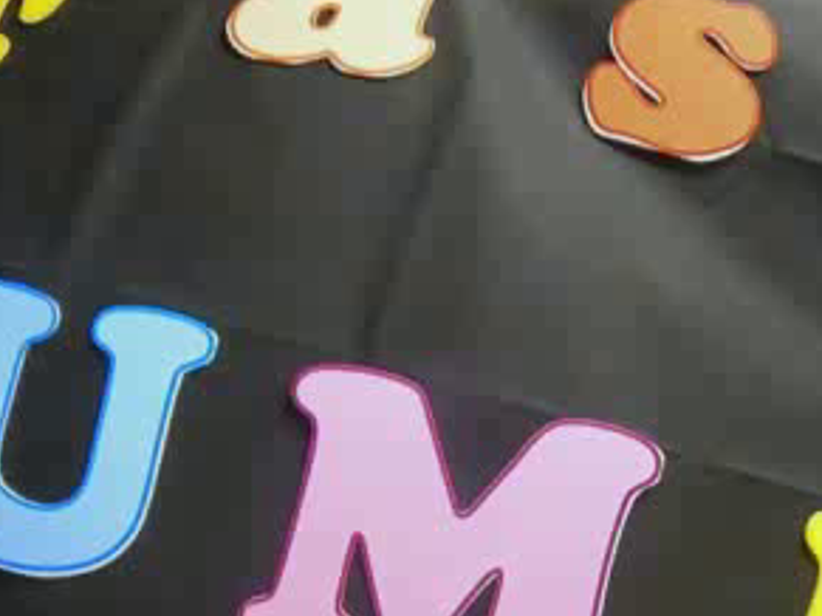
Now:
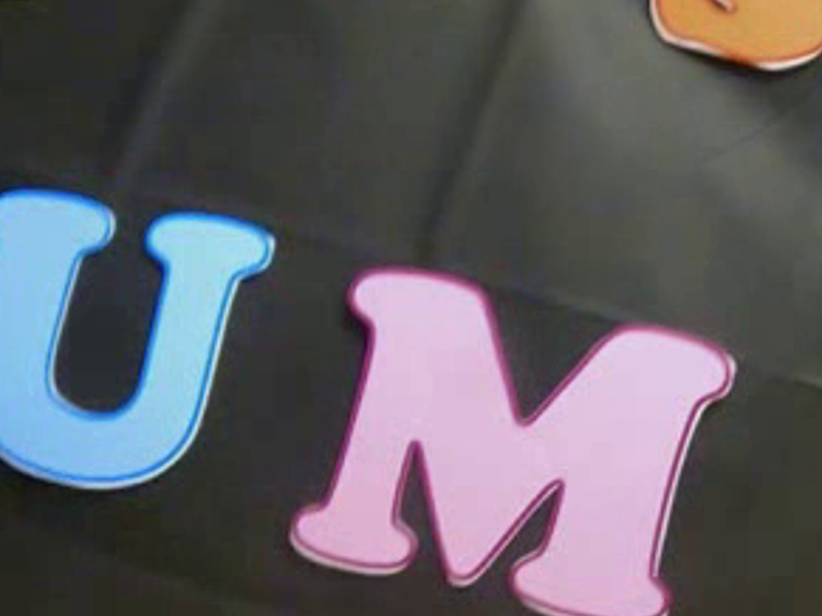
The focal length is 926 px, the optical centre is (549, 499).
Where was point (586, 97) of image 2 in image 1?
[519, 191]
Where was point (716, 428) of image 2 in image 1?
[646, 516]
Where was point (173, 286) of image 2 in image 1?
[119, 379]
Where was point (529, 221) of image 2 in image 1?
[466, 315]
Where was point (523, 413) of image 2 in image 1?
[462, 505]
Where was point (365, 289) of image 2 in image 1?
[307, 385]
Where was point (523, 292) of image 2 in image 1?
[459, 387]
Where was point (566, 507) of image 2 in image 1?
[505, 594]
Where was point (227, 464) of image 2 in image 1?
[173, 554]
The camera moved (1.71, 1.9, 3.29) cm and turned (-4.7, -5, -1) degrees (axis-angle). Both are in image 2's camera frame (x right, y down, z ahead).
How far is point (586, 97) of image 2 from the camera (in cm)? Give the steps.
In image 1: (519, 191)
Lens distortion: too large to triangulate
Depth ≈ 79.4 cm
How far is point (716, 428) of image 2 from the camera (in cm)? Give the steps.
In image 1: (646, 516)
Lens distortion: too large to triangulate
Depth ≈ 81.9 cm
